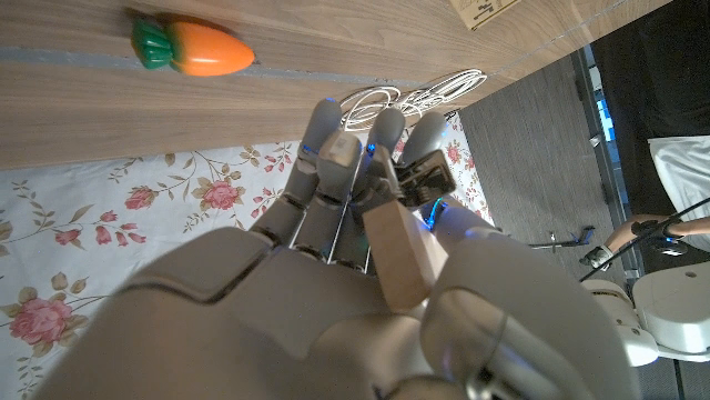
Q1. Does the spot at column 584, row 235 lie beyond 9.2 feet of the camera?
A1. No

Q2. Would you say the carrot at column 195, row 52 or the coil at column 411, row 95 is farther from the camera?
A2. The coil

Q3. what is distance of the spot at column 506, row 218 to the camera
Measure in feet.
A3. Roughly 6.5 feet

Q4. How far is the spot at column 281, row 49 from me, looking through this camera in feet?
A4. Roughly 0.9 feet

